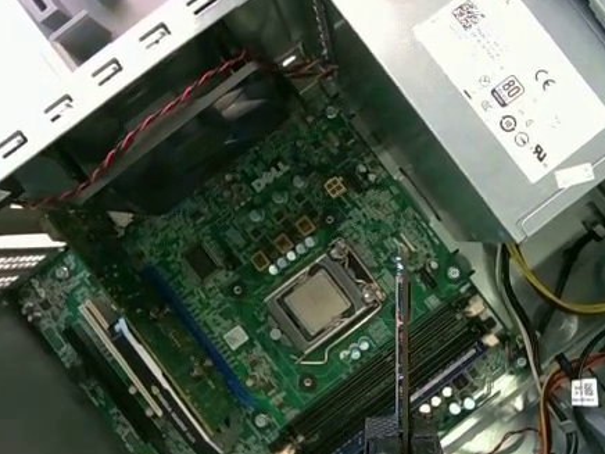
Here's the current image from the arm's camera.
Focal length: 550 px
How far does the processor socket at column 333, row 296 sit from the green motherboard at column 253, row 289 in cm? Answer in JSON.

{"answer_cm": 5.3}

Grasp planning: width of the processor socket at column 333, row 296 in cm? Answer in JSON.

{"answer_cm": 6.6}

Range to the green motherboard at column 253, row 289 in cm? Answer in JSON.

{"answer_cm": 35.6}

